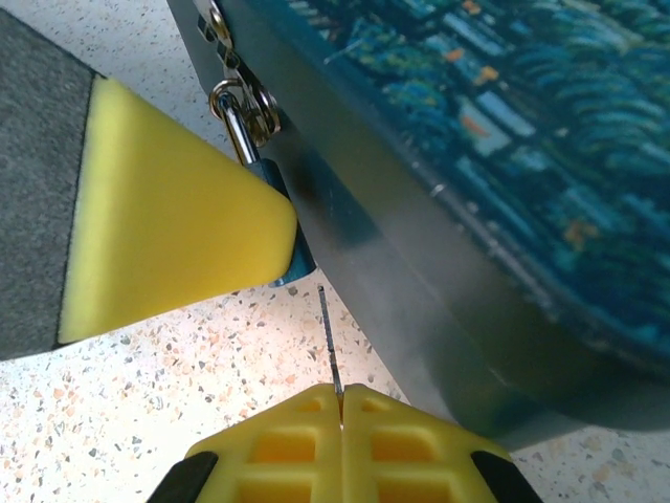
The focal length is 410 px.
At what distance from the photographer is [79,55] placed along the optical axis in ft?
0.829

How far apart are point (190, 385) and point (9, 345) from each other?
0.100 meters

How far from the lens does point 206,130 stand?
0.635 feet

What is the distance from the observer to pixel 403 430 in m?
0.071

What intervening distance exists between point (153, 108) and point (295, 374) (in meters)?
0.101

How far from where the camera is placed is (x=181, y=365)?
14.8 cm

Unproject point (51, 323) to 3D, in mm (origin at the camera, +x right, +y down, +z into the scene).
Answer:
(-36, 9, 52)

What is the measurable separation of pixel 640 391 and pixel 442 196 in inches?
0.90

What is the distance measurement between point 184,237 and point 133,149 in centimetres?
1.4

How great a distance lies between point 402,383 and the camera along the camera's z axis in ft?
0.369

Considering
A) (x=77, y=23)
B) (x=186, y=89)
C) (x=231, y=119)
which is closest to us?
(x=231, y=119)

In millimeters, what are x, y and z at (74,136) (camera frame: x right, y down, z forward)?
(-32, -14, 49)

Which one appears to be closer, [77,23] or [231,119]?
[231,119]

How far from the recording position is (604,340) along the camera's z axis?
0.032 metres

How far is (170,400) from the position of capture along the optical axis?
0.144 m

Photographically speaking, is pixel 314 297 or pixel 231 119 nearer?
pixel 231 119

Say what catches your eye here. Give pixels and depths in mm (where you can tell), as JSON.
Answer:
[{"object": "blue-and-yellow swirly tin", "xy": [503, 137]}, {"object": "shackle", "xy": [239, 126], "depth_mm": 85}, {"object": "padlock", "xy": [300, 263], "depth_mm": 84}, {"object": "thin grey key", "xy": [330, 335]}]

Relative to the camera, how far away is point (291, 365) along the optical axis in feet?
0.450
